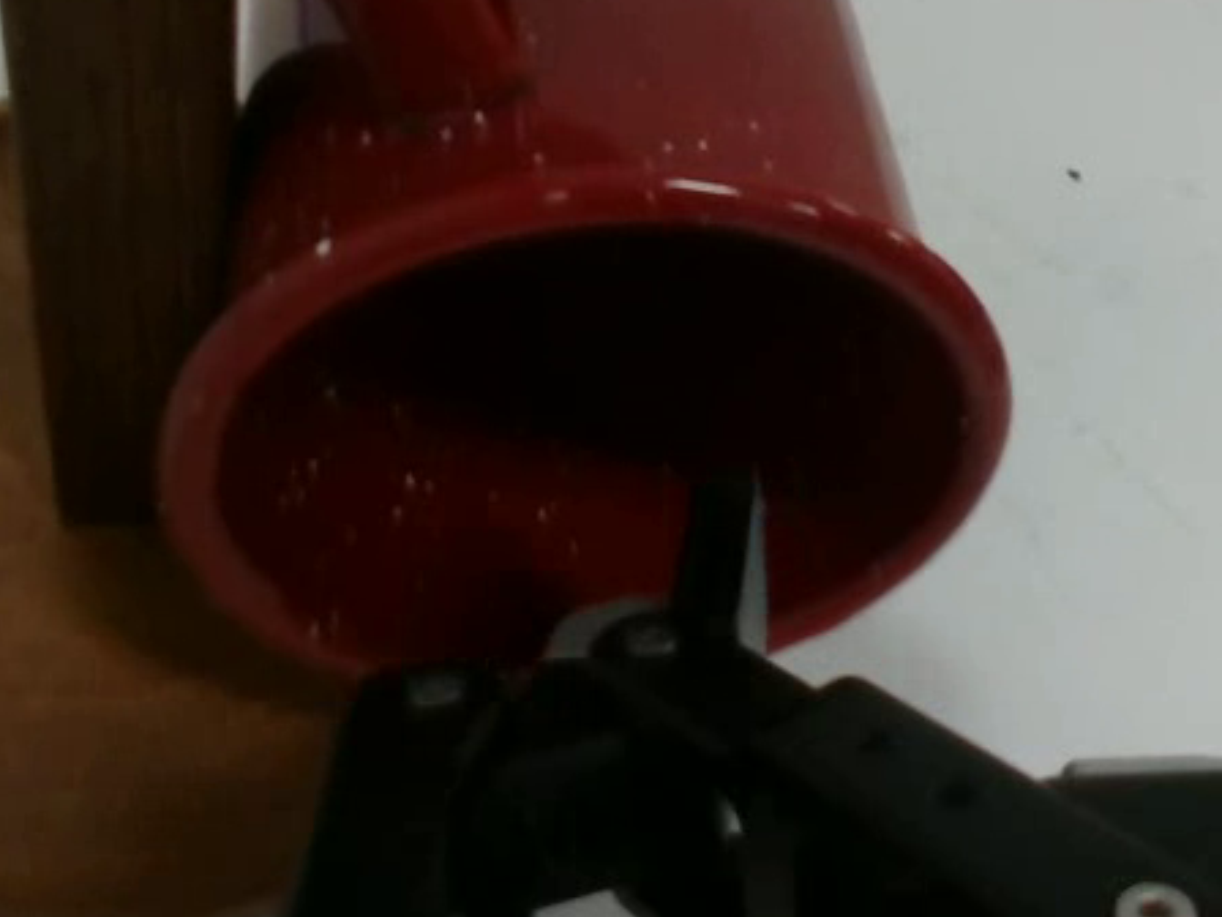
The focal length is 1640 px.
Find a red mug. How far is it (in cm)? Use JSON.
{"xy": [579, 255], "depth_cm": 27.3}
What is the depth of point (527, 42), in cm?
17.9
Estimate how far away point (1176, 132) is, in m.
0.411
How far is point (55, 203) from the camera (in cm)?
19.5
